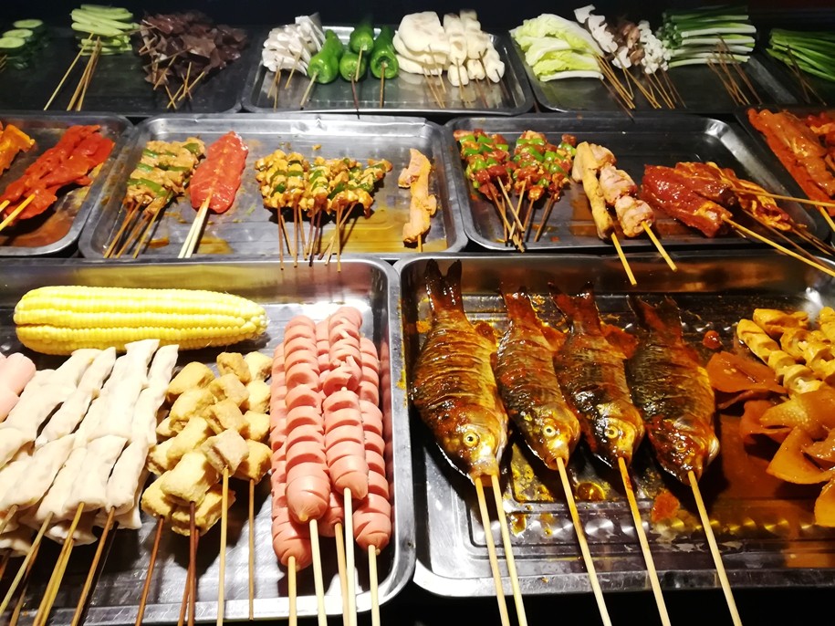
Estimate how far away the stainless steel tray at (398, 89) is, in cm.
89.1
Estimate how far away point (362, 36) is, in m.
0.871
